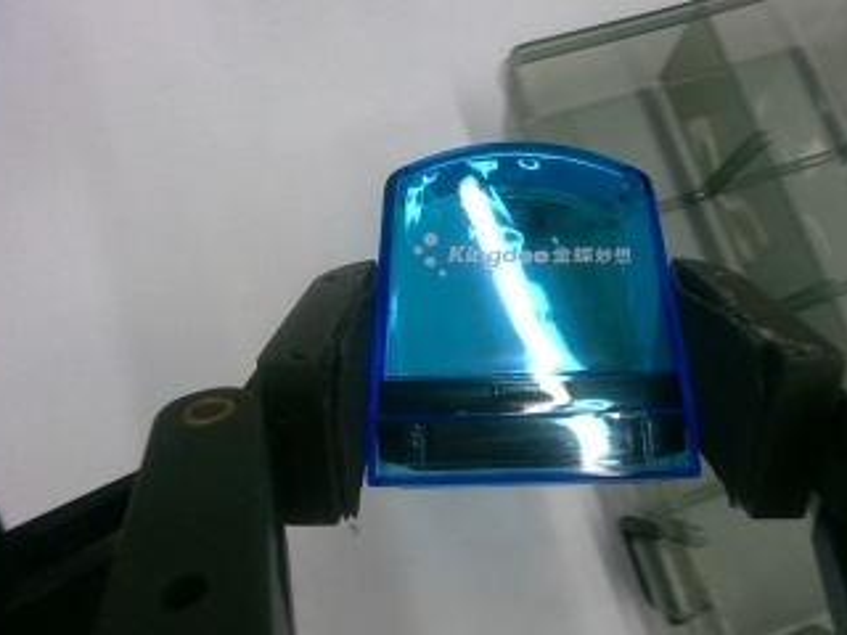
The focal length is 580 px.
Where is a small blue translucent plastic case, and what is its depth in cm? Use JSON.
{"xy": [530, 379], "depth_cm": 8.9}
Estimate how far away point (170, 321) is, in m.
0.19
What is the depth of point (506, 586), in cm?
18.0
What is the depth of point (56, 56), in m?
0.21
